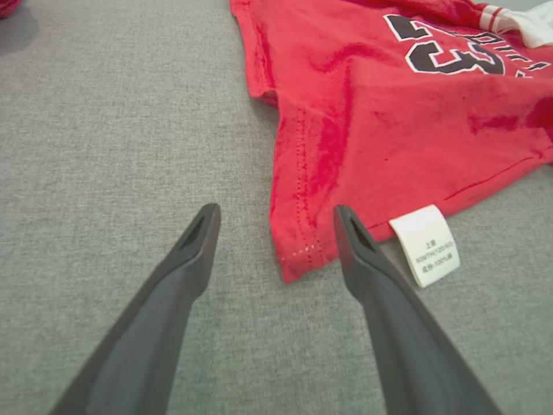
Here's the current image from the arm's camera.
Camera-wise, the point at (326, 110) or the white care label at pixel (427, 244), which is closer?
The white care label at pixel (427, 244)
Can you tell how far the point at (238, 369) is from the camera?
10.3 centimeters
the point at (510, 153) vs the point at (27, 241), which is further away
The point at (510, 153)
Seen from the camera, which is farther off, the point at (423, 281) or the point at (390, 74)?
The point at (390, 74)
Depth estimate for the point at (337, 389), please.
10.6 centimeters
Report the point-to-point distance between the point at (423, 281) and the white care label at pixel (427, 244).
1.7 centimeters
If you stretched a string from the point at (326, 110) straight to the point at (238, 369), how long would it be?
14.2 centimeters
